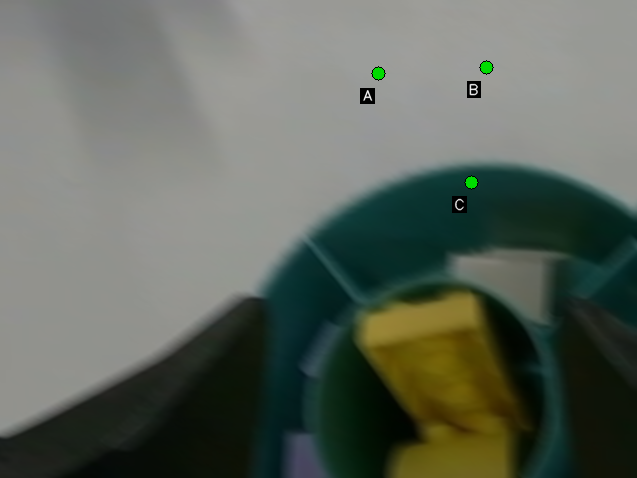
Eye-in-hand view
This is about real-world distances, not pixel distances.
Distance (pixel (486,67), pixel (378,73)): 5.5cm
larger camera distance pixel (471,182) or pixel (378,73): Pixel (378,73)
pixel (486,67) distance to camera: 35.1cm
